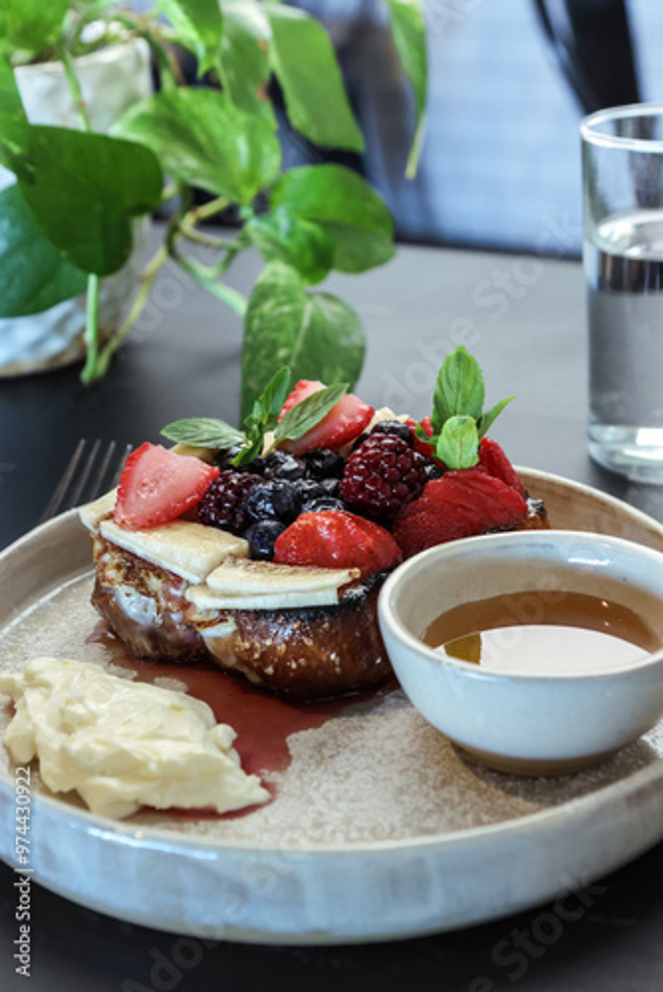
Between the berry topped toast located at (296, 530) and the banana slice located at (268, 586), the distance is 21 mm.
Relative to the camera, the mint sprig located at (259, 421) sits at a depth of 653 mm.
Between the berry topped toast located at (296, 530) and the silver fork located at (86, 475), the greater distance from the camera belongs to the silver fork.
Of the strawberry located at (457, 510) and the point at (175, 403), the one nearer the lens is the strawberry located at (457, 510).
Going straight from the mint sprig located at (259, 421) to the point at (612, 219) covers 173 mm.
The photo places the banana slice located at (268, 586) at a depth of 599 mm.
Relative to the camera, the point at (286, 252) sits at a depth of 837 mm.
